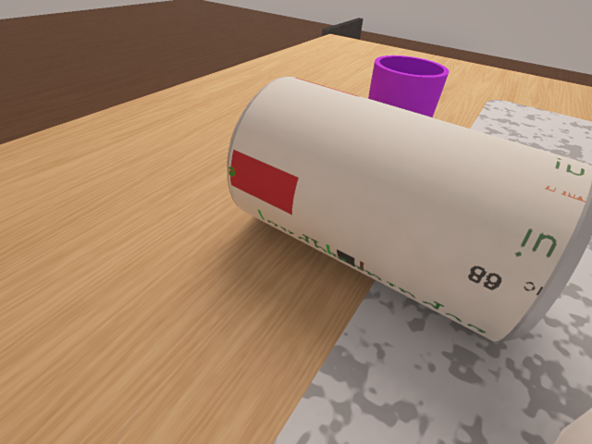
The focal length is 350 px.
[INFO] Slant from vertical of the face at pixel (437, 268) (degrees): 5°
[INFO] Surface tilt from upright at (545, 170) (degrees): 79°
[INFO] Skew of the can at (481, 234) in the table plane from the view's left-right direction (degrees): 35°
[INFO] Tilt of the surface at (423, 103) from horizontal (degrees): 88°
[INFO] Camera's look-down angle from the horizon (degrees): 39°
